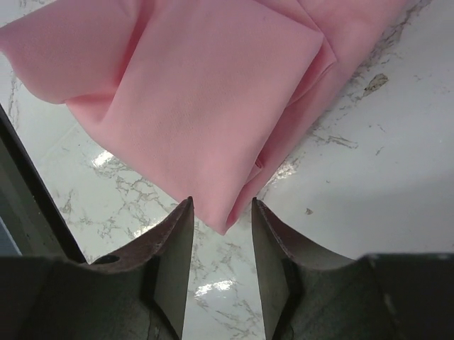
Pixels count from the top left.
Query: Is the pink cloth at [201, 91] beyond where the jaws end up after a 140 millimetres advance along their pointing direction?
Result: No.
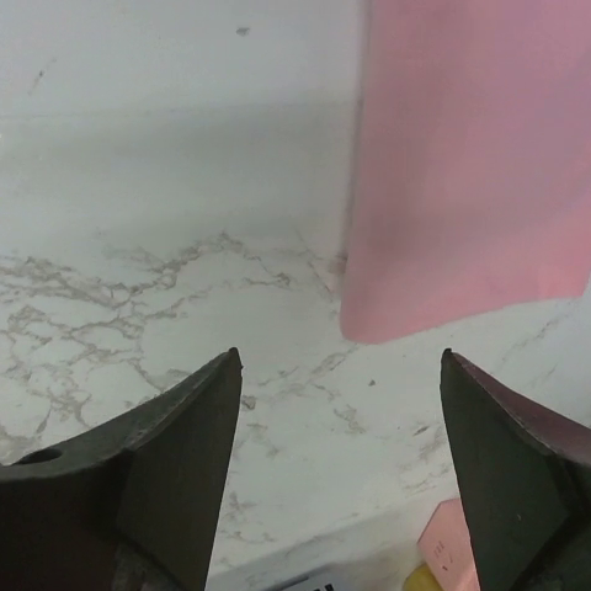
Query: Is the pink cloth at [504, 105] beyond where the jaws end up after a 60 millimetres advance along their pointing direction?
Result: Yes.
